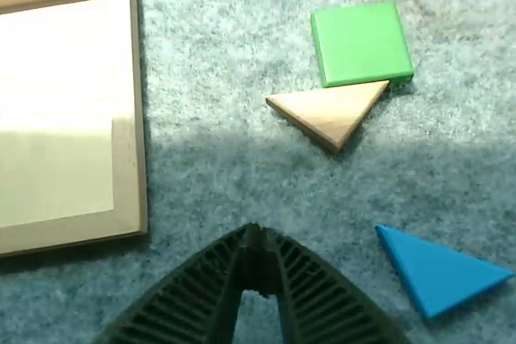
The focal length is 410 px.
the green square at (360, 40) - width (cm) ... 3.5
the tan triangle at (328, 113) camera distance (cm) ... 15.4
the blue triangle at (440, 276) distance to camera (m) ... 0.138
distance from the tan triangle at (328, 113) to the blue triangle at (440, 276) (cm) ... 6.9
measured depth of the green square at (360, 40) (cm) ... 16.2
